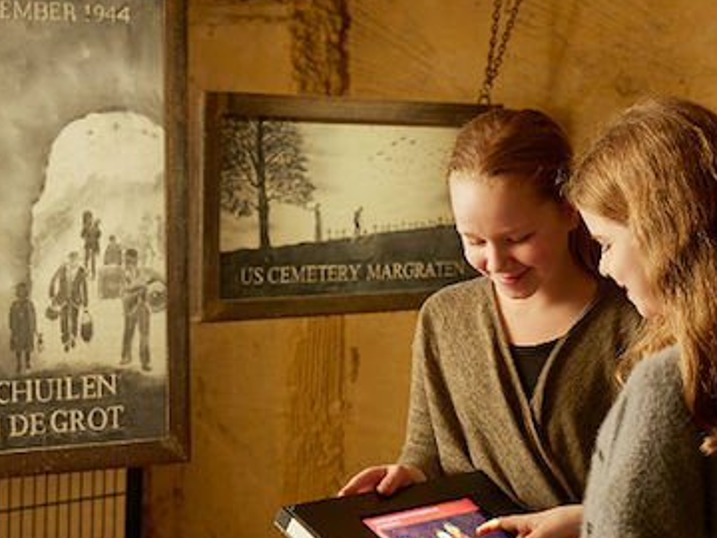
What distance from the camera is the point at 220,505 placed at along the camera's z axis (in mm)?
4801

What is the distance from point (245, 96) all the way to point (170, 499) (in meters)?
2.55

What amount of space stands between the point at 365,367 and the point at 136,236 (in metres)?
2.29

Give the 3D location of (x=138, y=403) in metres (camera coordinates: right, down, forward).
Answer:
(-0.41, 0.25, 2.13)

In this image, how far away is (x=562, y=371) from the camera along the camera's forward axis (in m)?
1.68

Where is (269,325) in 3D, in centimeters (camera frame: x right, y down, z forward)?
(-35, 23, 461)

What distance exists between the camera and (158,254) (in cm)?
214

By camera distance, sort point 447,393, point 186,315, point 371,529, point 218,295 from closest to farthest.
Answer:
point 371,529 → point 447,393 → point 186,315 → point 218,295

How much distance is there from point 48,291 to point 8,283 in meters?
0.07

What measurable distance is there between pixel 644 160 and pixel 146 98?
1135 mm

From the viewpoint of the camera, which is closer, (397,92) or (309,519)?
(309,519)

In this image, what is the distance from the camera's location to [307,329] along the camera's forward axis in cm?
441

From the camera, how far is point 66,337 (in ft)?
6.82

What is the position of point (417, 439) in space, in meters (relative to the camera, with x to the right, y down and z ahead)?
(0.09, 0.28, 1.85)

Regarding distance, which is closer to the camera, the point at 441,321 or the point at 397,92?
the point at 441,321

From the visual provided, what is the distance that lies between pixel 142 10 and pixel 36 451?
31.9 inches

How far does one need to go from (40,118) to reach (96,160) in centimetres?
12

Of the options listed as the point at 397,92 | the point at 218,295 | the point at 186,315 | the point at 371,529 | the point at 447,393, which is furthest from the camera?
the point at 397,92

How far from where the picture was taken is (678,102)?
4.13 feet

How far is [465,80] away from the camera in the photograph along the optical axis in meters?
3.88

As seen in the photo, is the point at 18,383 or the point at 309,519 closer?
the point at 309,519

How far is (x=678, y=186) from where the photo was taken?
1.21m

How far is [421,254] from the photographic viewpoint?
3.24 metres
